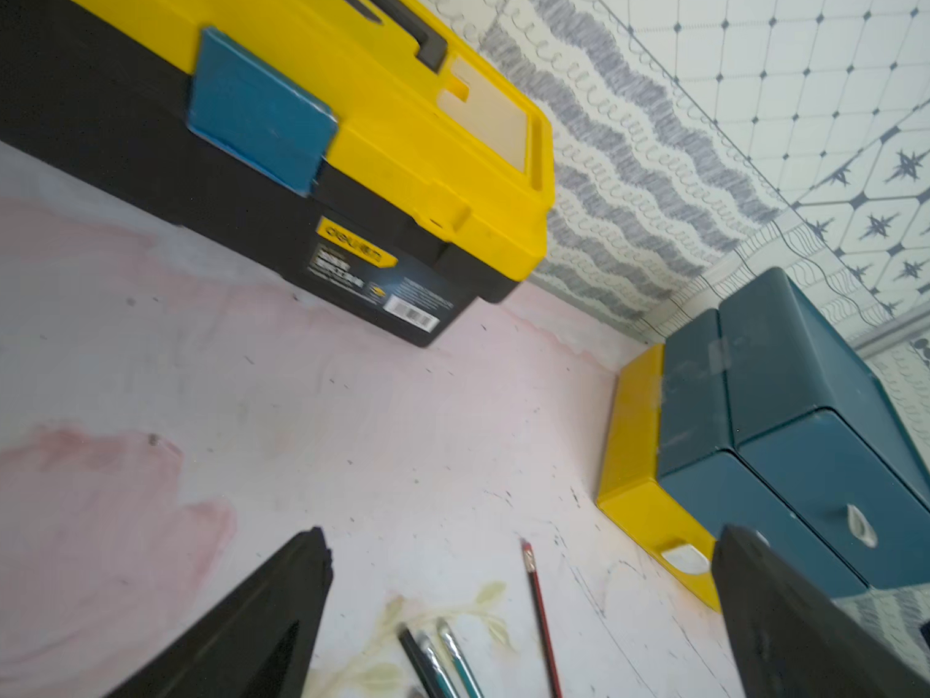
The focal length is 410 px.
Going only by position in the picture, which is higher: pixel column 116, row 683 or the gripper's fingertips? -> The gripper's fingertips.
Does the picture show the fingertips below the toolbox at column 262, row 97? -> Yes.
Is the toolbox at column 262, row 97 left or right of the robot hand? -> Left.
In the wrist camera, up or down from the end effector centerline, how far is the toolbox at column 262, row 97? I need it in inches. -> Up 3.4 in.
